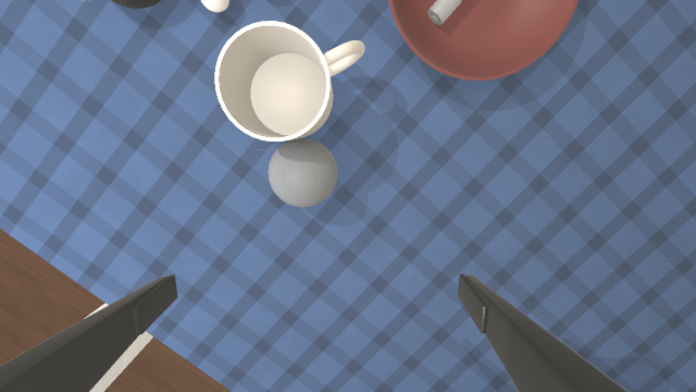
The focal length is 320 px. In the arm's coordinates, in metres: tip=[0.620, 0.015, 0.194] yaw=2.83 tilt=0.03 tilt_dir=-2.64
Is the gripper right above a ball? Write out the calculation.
Ball: pixel (302, 172)
Spot straight below the gripper: (332, 185)
Error right in the picture ≈ -0.026 m
Error up in the picture ≈ 0.015 m
Picture right, in the arm's axes = (cos(yaw), sin(yaw)) = (cos(2.83), sin(2.83)) = (-0.952, 0.307)
Picture up, in the arm's axes = (-sin(yaw), cos(yaw)) = (-0.307, -0.952)
Move = error right × picture right + error up × picture up = -0.026 × (-0.952, 0.307) + 0.015 × (-0.307, -0.952) = (0.020, -0.022) m
Target = tip + move = (0.620, 0.015) + (0.020, -0.022) = (0.640, -0.007) m
Distance to move = √(0.020² + (-0.022)²) = 0.030 m
Lined up (within 0.02 m)? 0.030 ≥ 0.02, so no
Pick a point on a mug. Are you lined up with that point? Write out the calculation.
Mug: pixel (278, 80)
Spot straight below the gripper: (332, 185)
Error right in the picture ≈ -0.054 m
Error up in the picture ≈ 0.100 m
Picture right, in the arm's axes = (cos(yaw), sin(yaw)) = (cos(2.83), sin(2.83)) = (-0.952, 0.307)
Picture up, in the arm's axes = (-sin(yaw), cos(yaw)) = (-0.307, -0.952)
Move = error right × picture right + error up × picture up = -0.054 × (-0.952, 0.307) + 0.100 × (-0.307, -0.952) = (0.021, -0.112) m
Target = tip + move = (0.620, 0.015) + (0.021, -0.112) = (0.641, -0.097) m
Distance to move = √(0.021² + (-0.112)²) = 0.114 m
Lined up (within 0.02 m)? 0.114 ≥ 0.02, so no
